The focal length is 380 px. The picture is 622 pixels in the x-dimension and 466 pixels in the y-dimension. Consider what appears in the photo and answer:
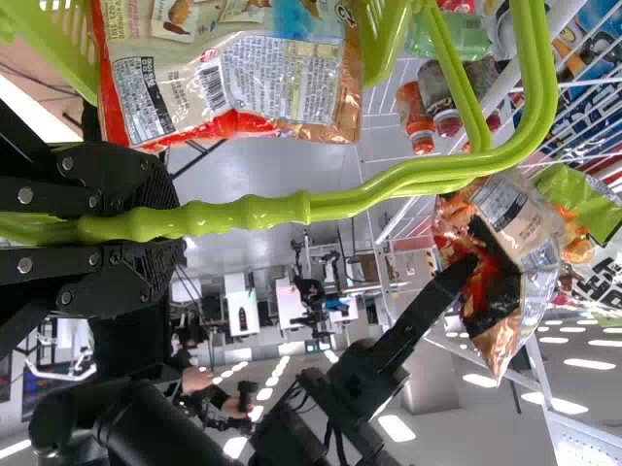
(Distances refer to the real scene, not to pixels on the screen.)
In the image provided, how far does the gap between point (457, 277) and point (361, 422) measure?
0.157 metres

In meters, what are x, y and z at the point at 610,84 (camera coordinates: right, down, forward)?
(0.312, -0.150, 0.393)

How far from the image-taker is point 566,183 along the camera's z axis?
45.2 cm

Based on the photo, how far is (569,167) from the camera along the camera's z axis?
455 millimetres

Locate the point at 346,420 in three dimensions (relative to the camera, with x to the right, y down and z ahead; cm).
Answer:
(3.3, 17.4, 34.4)

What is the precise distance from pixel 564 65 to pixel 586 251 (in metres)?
0.220

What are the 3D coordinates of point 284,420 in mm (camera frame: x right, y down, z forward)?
(-26, 192, 380)

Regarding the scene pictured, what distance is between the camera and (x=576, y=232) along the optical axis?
46.1 cm

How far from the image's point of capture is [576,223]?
1.510 feet

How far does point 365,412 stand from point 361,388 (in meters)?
0.023

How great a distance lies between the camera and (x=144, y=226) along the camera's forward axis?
12.8 cm

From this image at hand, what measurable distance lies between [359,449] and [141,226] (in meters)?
0.312

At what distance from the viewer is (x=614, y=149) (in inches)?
17.47

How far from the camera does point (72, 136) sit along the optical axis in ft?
5.672

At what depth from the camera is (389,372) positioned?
0.326 meters

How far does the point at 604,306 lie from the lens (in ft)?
1.560
